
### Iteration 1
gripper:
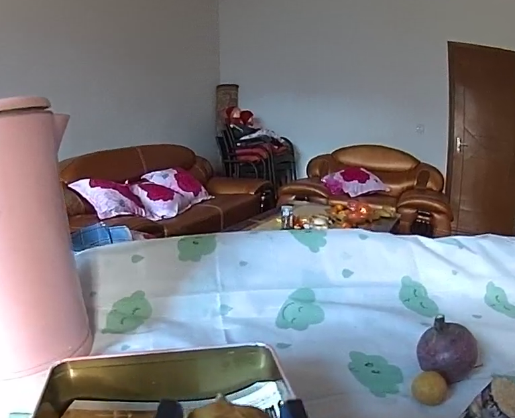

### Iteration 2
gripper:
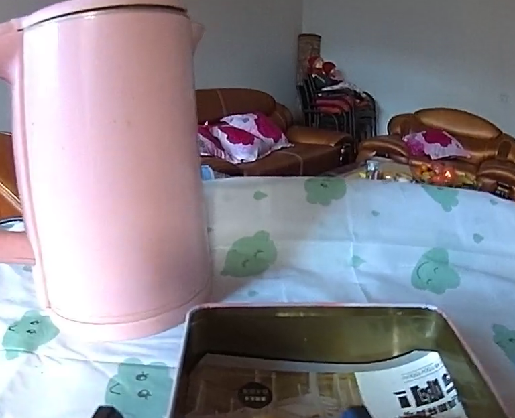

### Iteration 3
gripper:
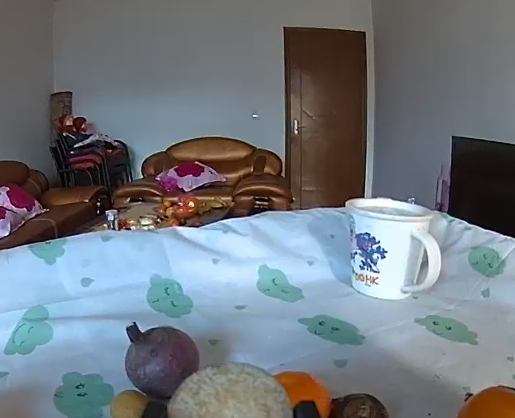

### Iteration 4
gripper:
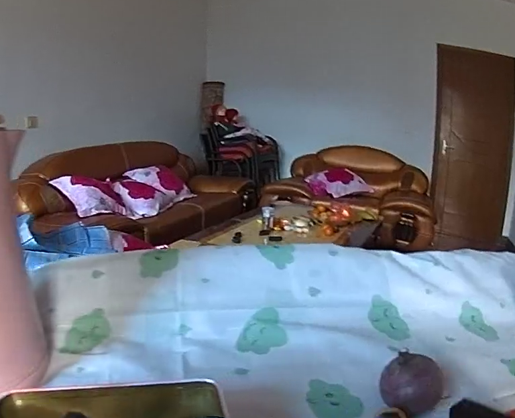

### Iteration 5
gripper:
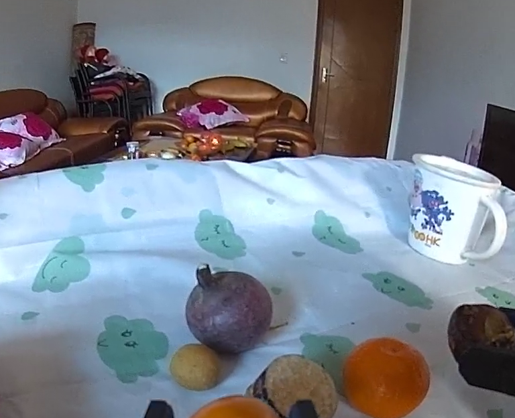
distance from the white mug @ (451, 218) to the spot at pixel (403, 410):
25 centimetres
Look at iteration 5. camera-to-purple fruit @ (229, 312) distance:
22 centimetres
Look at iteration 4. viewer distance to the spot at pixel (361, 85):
426 centimetres
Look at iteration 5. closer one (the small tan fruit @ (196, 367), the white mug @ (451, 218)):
the small tan fruit
